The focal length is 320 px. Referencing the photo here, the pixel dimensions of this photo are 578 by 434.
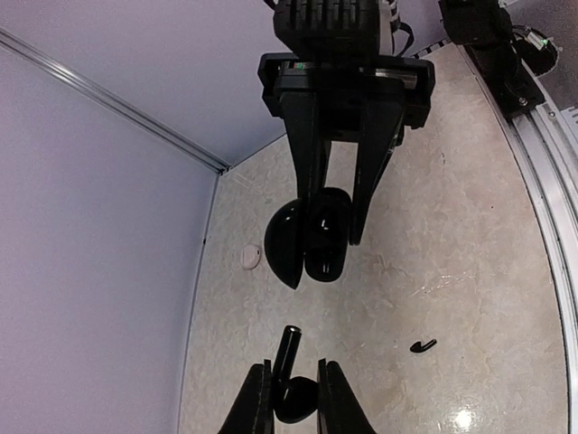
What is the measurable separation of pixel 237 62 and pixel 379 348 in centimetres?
63.9

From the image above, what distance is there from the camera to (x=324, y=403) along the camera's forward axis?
0.229 ft

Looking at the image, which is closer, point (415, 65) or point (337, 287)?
point (415, 65)

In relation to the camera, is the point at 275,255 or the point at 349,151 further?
the point at 349,151

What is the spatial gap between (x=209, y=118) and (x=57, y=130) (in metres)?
0.41

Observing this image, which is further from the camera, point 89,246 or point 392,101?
point 89,246

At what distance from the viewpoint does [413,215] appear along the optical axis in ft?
1.37

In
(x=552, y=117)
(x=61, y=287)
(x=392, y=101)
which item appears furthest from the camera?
(x=61, y=287)

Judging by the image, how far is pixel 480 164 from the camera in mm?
368

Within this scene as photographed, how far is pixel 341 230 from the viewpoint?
15.3 centimetres

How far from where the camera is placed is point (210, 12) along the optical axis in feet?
1.81

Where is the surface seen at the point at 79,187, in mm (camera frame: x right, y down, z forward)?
(-488, -69, 626)

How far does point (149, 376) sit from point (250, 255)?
1.219ft

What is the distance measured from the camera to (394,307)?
38.1cm

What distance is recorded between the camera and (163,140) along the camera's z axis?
849 mm

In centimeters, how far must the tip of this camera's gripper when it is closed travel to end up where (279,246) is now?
6.5

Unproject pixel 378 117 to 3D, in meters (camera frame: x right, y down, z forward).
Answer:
(0.044, -0.050, 0.151)

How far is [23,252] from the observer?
490 millimetres

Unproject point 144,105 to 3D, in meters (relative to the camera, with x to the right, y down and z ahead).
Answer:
(-0.394, -0.305, 0.770)

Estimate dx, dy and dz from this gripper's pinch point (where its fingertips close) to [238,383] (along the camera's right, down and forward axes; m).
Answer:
(-0.092, 0.245, 0.418)

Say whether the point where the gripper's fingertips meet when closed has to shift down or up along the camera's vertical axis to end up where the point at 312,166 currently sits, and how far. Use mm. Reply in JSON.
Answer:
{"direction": "up", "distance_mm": 77}

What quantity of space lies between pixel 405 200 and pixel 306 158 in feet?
1.04

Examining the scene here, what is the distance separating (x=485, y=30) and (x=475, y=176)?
0.19 m

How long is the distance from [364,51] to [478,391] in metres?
0.34

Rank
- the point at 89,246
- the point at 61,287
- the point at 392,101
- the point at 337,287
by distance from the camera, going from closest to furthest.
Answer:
the point at 392,101
the point at 337,287
the point at 61,287
the point at 89,246

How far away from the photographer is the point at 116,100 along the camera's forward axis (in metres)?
0.74

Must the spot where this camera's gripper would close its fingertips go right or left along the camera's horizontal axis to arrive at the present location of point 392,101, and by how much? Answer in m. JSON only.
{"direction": "right", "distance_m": 0.050}
